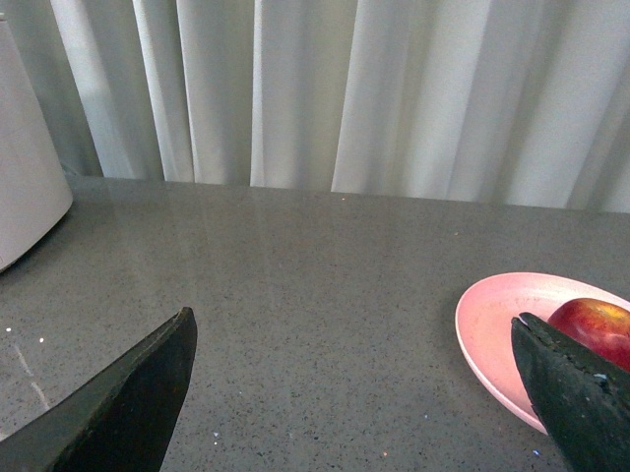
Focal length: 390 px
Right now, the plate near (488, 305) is 41 centimeters from the gripper tips.
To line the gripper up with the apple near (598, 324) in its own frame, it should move 24 centimeters to the right and 16 centimeters down.
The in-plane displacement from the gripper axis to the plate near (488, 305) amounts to 19 centimeters to the right and 22 centimeters down.
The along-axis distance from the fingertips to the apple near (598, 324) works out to 18 centimeters.
